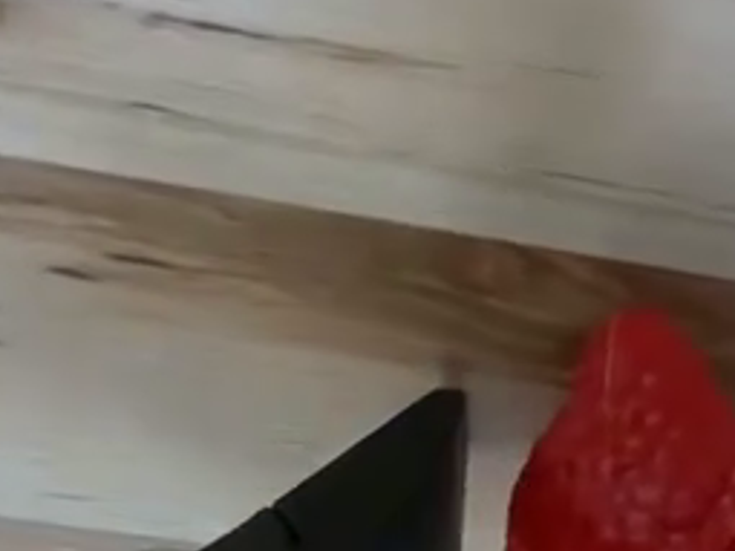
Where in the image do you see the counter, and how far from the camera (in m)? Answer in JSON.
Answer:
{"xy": [494, 93], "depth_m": 0.100}

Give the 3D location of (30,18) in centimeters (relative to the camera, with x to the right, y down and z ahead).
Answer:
(-3.4, -2.7, 10.6)

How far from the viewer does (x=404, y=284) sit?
0.108 meters

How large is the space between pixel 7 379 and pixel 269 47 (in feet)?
0.165

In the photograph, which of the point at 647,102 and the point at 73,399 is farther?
the point at 73,399

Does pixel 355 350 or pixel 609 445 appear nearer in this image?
pixel 609 445

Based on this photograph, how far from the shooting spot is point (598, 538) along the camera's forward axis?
85mm

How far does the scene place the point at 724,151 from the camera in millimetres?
98

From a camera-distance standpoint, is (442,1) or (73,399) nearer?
(442,1)

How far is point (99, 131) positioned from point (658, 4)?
2.42 inches

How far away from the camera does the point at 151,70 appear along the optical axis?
0.345ft

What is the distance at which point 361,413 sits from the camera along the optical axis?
11.4 centimetres

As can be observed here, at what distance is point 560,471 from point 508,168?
1.32 inches

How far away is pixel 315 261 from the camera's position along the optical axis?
10.9cm

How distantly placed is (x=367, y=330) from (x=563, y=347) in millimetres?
23

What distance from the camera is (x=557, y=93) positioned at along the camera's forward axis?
9.9cm

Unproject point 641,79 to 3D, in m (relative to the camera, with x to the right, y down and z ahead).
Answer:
(0.029, -0.021, 0.097)

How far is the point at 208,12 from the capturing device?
102 mm
